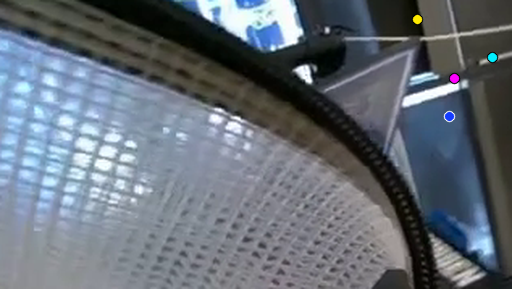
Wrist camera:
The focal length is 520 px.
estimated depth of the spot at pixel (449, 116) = 2.92 metres
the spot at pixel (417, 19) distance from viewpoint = 2.93 metres
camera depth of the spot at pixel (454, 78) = 2.88 metres
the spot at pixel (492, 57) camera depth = 2.85 metres
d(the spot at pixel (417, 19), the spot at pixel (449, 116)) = 0.58 metres
